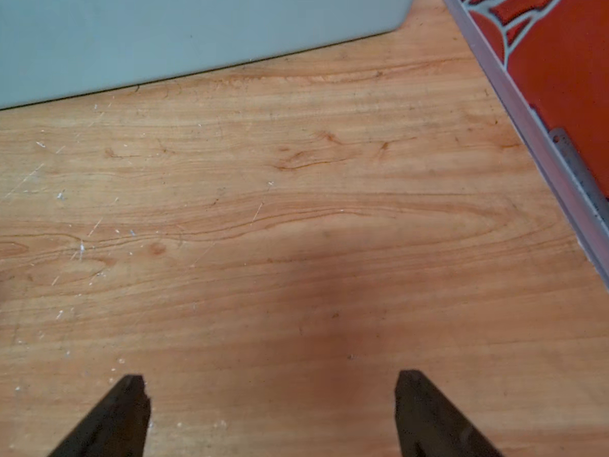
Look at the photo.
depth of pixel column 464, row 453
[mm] 75
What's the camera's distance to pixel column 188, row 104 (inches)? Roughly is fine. 10
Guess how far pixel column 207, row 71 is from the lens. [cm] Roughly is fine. 27
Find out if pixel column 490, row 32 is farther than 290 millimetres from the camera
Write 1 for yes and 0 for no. 1
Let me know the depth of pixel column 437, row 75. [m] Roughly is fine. 0.30
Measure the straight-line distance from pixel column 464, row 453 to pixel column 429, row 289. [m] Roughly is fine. 0.14
